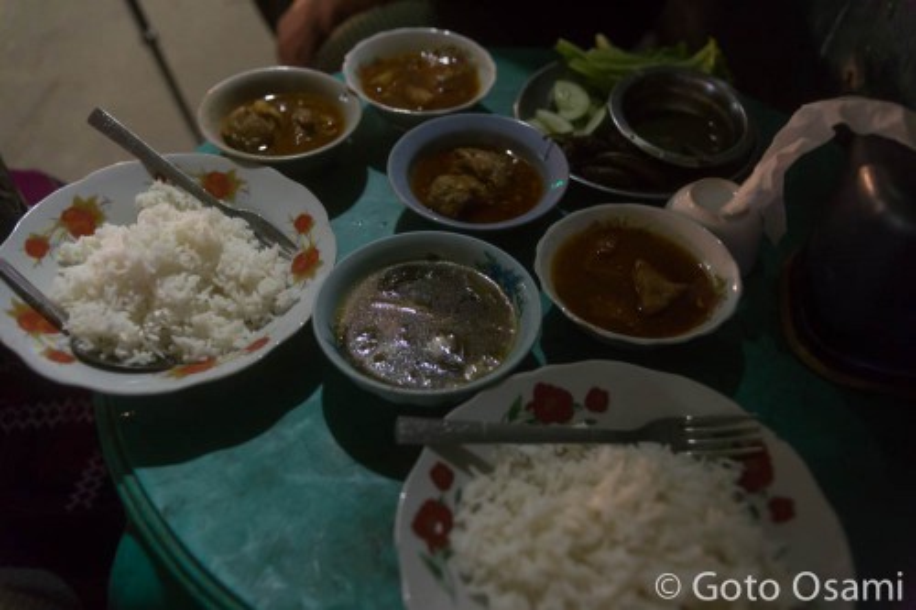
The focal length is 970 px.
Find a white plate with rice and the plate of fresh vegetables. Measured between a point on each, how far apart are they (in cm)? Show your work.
White plate with rice: pixel (610, 508), depth ≈ 47.8 cm
Plate of fresh vegetables: pixel (592, 127), depth ≈ 72.9 cm
Gap in the image plane ≈ 23.5 cm
Depth gap = 72.9 - 47.8 = 25.1 cm
Total distance = sqrt(gap in the image plane^2 + depth gap^2) = sqrt(23.5^2 + 25.1^2) = 34.4 cm
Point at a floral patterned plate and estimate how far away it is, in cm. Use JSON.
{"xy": [610, 409], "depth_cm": 52.6}
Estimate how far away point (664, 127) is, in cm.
72.8
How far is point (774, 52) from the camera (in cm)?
92.3
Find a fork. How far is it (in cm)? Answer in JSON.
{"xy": [658, 433], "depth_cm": 51.6}
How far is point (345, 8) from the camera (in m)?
0.997
